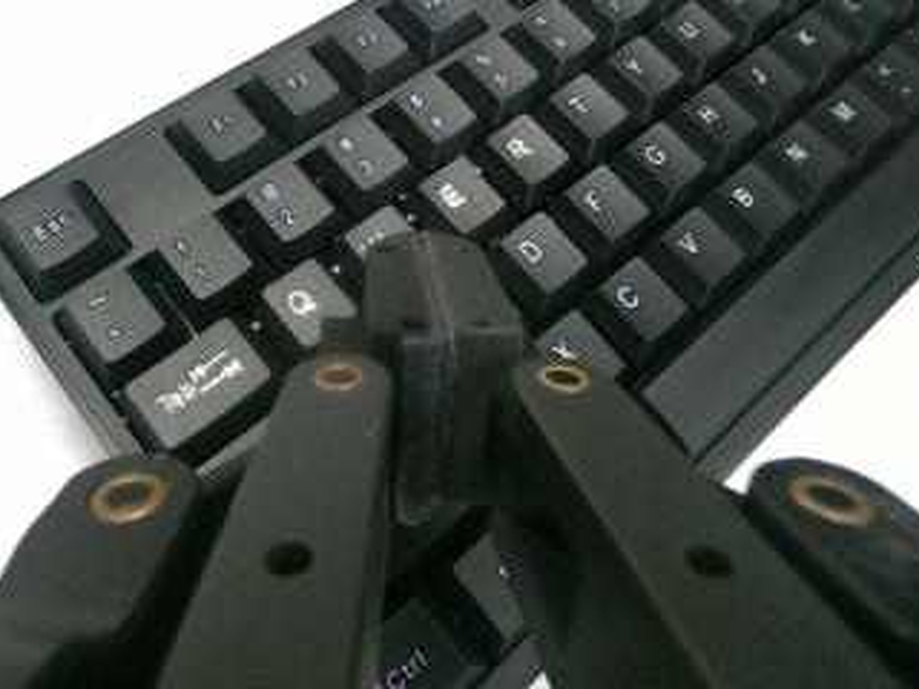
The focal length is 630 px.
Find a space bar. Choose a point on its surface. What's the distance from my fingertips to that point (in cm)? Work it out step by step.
Where the fingertips would meet: pixel (401, 317), depth ≈ 10.8 cm
Space bar: pixel (722, 374), depth ≈ 11.8 cm
Ahead = object depth - fingertip depth = 11.8 - 10.8 = 1.0 cm
Right of the fingertips ≈ 6.2 cm
Down from the fingertips ≈ 1.0 cm
Straight-line distance = √(ahead² + right² + down²) = √(1.0² + 6.2² + 1.0²) = 6.4 cm
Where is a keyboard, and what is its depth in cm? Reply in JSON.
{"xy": [702, 162], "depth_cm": 13.2}
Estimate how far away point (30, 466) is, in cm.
11.9
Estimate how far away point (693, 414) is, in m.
0.114
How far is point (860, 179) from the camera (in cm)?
14.1
